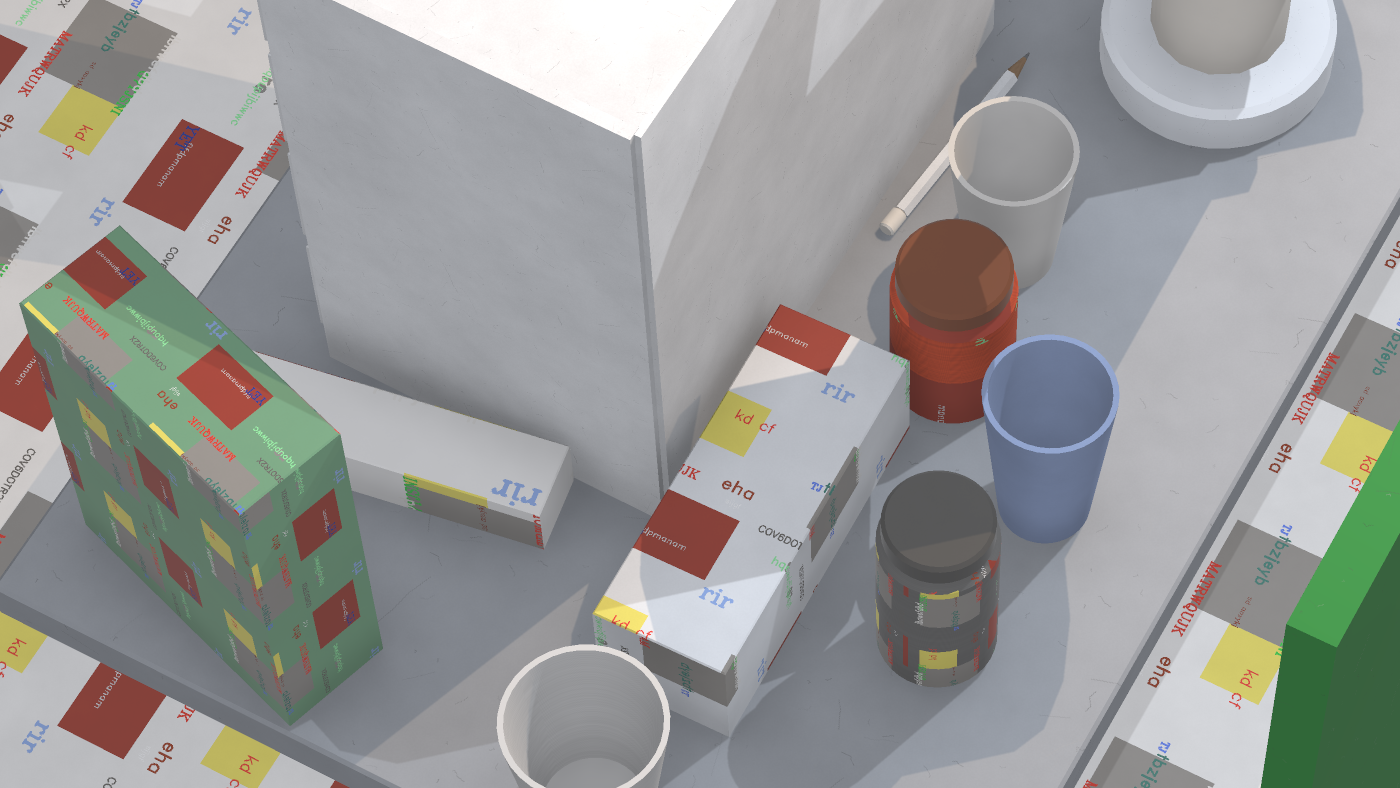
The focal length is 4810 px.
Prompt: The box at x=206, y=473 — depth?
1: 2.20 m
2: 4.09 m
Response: 1

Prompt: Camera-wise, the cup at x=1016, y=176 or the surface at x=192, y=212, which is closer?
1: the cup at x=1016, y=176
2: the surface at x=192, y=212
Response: 1

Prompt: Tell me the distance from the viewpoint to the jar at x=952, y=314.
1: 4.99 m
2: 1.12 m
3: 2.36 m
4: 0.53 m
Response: 3

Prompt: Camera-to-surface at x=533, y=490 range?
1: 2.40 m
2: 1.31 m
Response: 1

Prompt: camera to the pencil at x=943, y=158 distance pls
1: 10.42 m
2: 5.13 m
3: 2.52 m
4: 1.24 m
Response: 3

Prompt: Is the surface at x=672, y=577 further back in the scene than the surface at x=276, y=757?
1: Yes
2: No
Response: 2

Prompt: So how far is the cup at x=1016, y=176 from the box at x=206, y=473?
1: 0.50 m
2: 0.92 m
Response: 1

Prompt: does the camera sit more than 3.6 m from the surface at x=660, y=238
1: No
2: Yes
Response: 1

